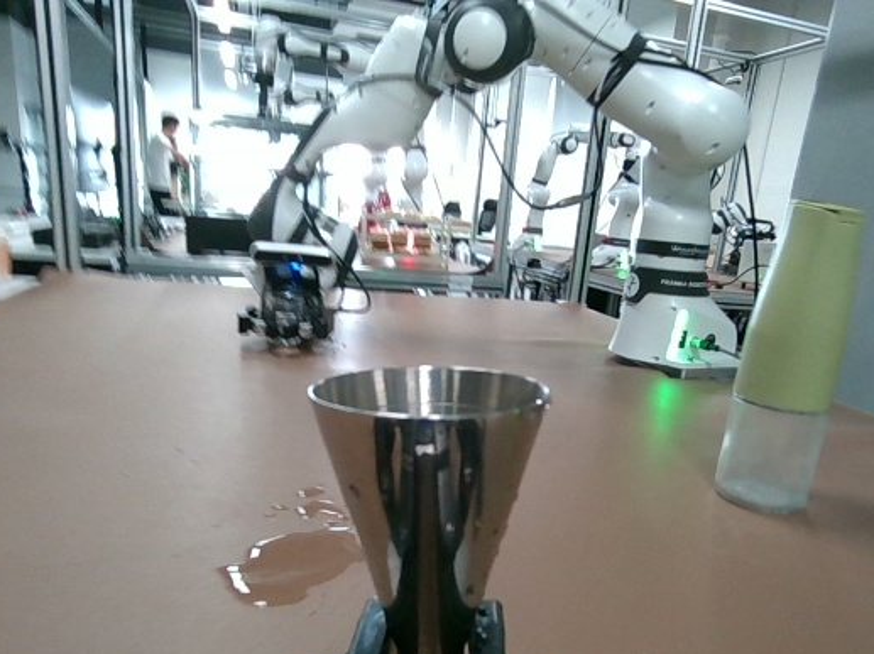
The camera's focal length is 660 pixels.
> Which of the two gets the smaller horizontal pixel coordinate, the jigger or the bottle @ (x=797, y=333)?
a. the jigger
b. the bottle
a
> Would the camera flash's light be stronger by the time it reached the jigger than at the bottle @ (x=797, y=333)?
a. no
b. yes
b
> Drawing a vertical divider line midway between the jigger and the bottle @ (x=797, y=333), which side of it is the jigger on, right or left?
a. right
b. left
b
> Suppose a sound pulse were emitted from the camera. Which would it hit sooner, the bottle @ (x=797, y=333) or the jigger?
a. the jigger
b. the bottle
a
